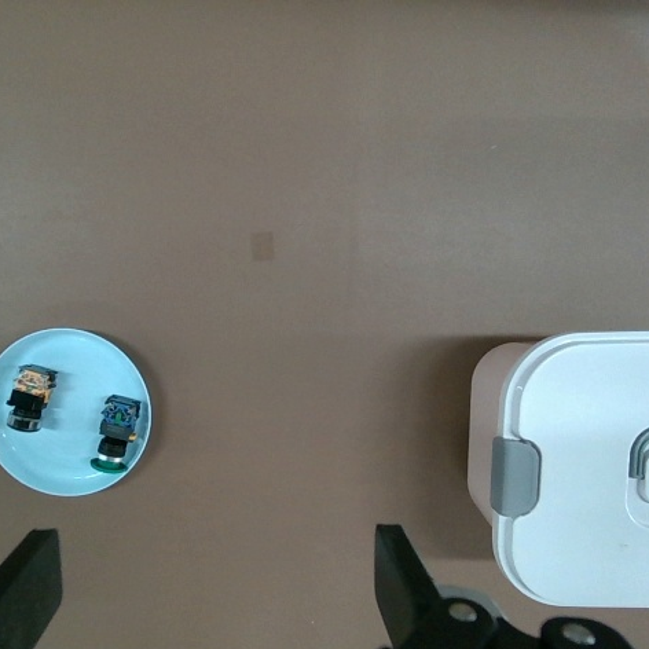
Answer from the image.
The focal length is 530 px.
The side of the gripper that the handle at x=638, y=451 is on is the right.
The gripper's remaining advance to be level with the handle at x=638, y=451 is 10 inches.
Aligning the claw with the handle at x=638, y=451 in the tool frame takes 13 inches to the right and 2 inches down.
